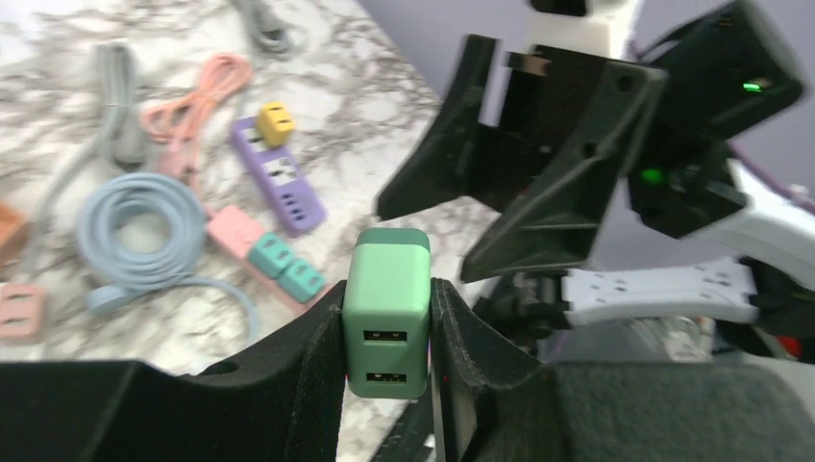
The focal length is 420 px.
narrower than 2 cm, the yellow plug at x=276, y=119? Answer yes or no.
No.

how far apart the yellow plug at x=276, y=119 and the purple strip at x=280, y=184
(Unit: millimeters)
77 mm.

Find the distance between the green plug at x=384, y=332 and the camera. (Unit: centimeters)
12.1 cm.

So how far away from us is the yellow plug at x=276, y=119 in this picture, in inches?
19.3 in.

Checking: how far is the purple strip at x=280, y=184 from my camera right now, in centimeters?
51.2 cm.

